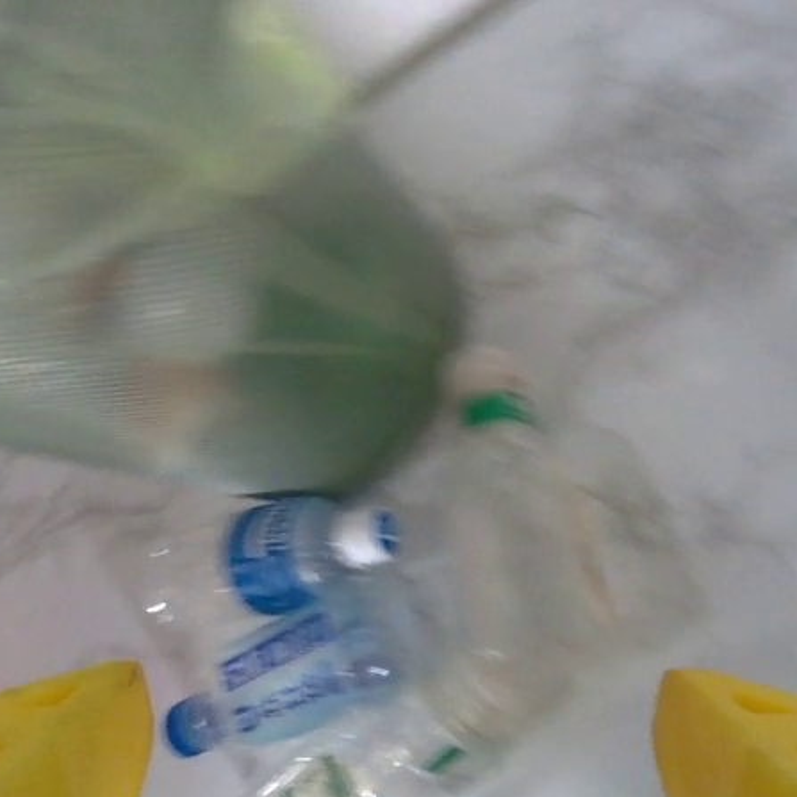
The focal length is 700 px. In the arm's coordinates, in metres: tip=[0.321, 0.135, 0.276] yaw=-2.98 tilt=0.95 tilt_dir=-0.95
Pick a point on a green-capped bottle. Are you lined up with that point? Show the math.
Green-capped bottle: pixel (496, 535)
Spot straight below the gripper: (729, 716)
Offset right in the picture ≈ -0.094 m
Offset up in the picture ≈ 0.086 m
Picture right, in the arm's axes = (cos(yaw), sin(yaw)) = (cos(-2.98), sin(-2.98)) = (-0.987, -0.161)
Picture up, in the arm's axes = (-sin(yaw), cos(yaw)) = (0.161, -0.987)
Move = offset right · picture right + offset up · picture up = -0.094 · (-0.987, -0.161) + 0.086 · (0.161, -0.987) = (0.107, -0.070) m
Target = tip + move = (0.321, 0.135) + (0.107, -0.070) = (0.428, 0.065) m
Length of the move = √(0.107² + (-0.070)²) = 0.128 m
Lined up (within 0.02 m)? 0.128 ≥ 0.02, so no
